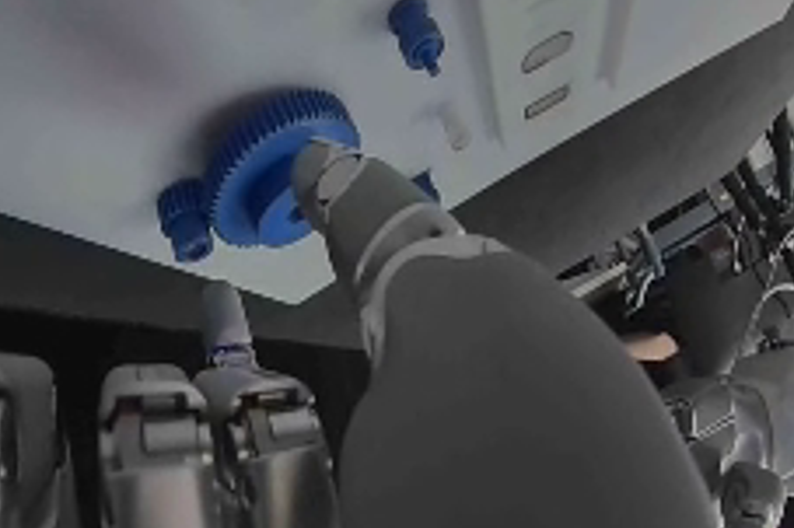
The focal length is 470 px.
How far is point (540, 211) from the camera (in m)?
0.381
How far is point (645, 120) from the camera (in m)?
0.299
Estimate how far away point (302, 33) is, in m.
0.129
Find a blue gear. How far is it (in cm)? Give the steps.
Position in the image: (246, 183)
Edge pixels: (234, 242), (318, 92)
Apparent size = sqrt((318 - 234)^2 + (242 - 92)^2) = 172 px
Actual size: about 5.6 cm
Distance = focal length * actual size / apparent size = 470 * 5.6 / 172 = 15.3 cm
